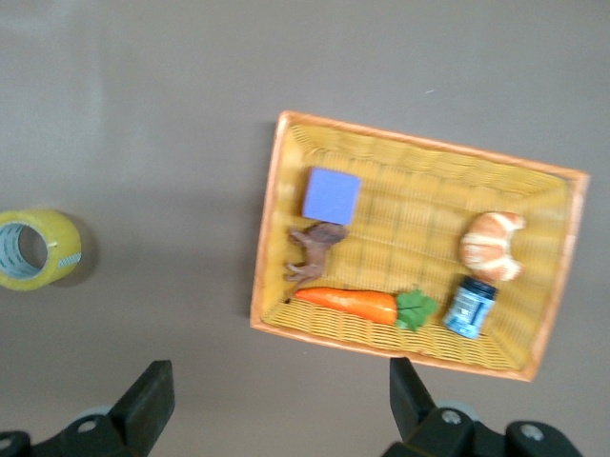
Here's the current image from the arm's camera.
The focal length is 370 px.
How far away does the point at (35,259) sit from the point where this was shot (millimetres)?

about 538 mm

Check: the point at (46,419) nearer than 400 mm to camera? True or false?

false

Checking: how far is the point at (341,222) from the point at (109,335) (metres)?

about 0.391 m

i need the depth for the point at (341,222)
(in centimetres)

about 46.0 cm

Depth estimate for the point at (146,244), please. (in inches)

about 21.0 in

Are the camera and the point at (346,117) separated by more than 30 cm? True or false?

true

